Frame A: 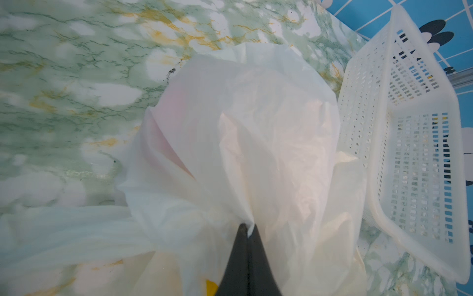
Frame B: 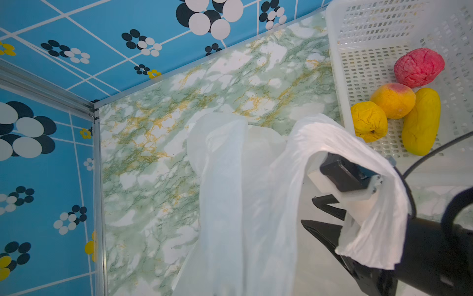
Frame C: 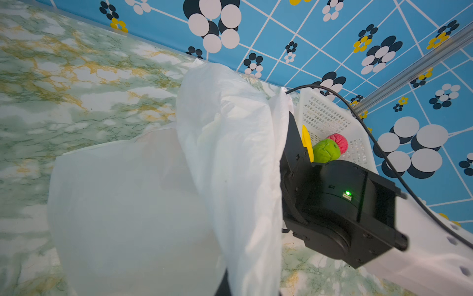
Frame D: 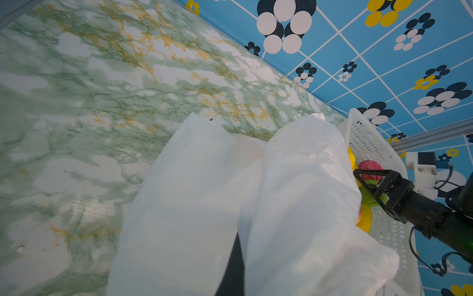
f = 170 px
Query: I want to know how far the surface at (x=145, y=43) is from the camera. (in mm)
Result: 335
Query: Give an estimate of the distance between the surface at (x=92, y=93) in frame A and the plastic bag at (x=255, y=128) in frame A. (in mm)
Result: 172
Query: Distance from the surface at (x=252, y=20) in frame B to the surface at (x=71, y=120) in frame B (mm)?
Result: 587
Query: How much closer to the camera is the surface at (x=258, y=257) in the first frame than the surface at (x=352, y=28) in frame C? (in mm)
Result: 429
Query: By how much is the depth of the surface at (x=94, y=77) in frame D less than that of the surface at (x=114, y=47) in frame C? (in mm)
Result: 114
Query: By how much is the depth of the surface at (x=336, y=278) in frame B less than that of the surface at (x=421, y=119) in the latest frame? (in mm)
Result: 317
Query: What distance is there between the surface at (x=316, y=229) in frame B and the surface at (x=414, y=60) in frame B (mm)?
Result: 369
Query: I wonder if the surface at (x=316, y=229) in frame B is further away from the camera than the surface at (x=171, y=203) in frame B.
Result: no
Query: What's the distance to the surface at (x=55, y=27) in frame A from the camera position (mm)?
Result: 153
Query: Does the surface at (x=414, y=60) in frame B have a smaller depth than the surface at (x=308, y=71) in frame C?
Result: yes
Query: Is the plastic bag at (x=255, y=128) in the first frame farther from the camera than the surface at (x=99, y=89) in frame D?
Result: no
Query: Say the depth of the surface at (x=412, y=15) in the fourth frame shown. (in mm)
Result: 386
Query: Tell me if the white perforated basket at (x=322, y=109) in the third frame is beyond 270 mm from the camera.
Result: yes
